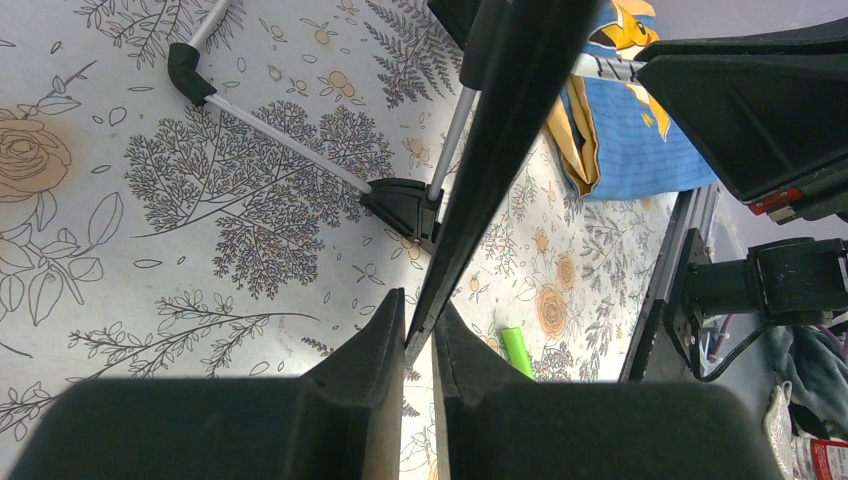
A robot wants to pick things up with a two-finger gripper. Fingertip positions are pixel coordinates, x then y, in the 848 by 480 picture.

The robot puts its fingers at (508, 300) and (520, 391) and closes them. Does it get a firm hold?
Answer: Yes

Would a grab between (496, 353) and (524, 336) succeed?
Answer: Yes

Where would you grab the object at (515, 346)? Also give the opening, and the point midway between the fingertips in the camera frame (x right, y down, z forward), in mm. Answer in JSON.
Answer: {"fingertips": [[495, 355], [527, 339]], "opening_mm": 37, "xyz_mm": [57, 68, 285]}

